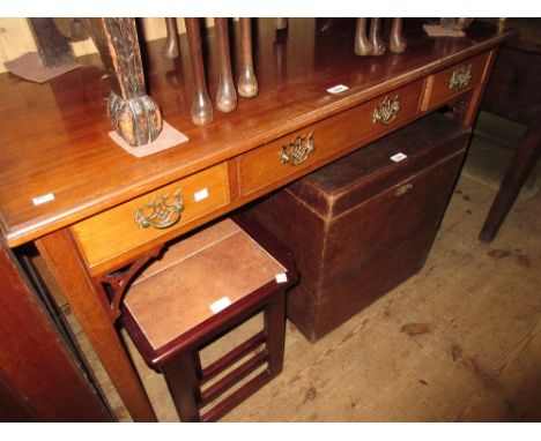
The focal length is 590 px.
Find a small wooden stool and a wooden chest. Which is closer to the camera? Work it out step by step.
Small wooden stool: at (208, 312), depth ≈ 122.7 cm
Wooden chest: at (364, 221), depth ≈ 139.2 cm
Depths: 122.7 < 139.2
Closer to the camera: small wooden stool
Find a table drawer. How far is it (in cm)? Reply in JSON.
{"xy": [327, 139], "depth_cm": 122.1}
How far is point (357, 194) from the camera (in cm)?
131.4
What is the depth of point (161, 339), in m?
1.179
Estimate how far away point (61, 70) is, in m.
1.275
